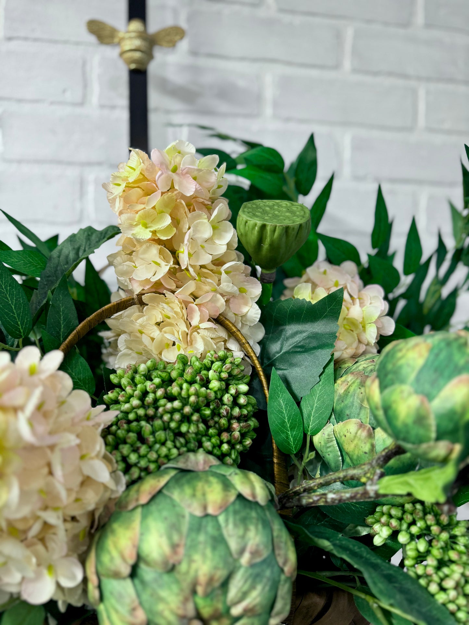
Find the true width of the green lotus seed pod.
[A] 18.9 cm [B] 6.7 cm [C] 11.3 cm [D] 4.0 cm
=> [D]
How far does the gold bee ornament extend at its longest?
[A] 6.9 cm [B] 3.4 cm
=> [A]
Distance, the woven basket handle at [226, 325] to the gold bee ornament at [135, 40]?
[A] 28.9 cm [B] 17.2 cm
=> [A]
